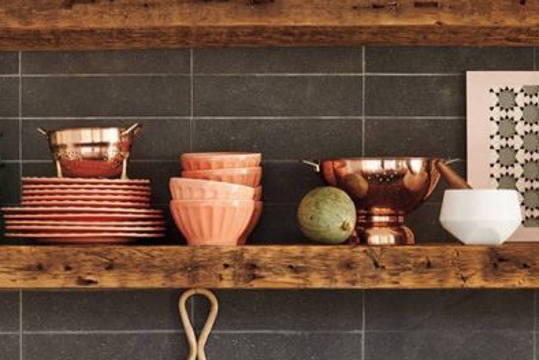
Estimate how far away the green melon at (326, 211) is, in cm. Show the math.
Edge pixels: (296, 214), (356, 214)
True size: about 12.3 cm
Size in pixels = 356 - 296 = 60 px
Focal length: about 1320 px
Distance from the camera = focal length * true size / size in pixels = 1320 * 12.3 / 60 = 270.6 cm
